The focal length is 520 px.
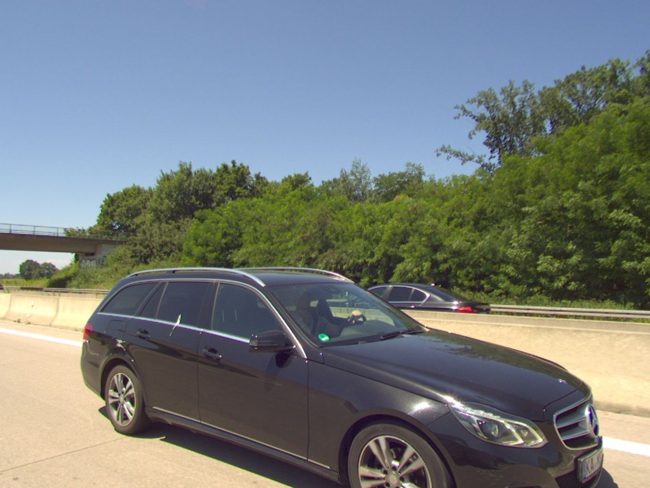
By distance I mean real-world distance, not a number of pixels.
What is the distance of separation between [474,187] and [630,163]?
28.7 feet

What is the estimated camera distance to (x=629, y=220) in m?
24.7

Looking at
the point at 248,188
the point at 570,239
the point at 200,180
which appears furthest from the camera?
the point at 248,188

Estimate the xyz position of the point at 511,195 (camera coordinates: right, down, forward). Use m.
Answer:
(10.18, -2.57, 29.00)

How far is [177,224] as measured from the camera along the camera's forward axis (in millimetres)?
59786

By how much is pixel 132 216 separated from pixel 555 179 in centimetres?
6102

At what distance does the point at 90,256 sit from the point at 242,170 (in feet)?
74.7

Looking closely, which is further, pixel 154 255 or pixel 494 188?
pixel 154 255

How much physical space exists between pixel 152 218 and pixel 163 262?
6.53 m

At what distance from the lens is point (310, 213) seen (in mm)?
44326

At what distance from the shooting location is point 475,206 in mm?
32966

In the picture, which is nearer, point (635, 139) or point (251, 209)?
point (635, 139)

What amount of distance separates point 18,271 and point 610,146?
90.0 ft

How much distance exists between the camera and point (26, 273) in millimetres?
6457

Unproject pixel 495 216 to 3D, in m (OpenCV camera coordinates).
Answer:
(10.50, -1.60, 32.48)

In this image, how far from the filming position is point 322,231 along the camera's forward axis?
124 feet

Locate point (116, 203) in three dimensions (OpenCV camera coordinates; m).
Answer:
(-30.86, -5.82, 74.84)

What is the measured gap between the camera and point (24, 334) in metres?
12.3

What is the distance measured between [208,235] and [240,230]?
3.75 metres

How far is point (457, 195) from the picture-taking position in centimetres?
3312

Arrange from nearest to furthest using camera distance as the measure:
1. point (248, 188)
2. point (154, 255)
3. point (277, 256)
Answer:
point (277, 256), point (154, 255), point (248, 188)

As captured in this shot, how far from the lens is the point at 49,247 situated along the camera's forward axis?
199ft

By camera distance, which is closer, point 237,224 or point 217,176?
point 237,224
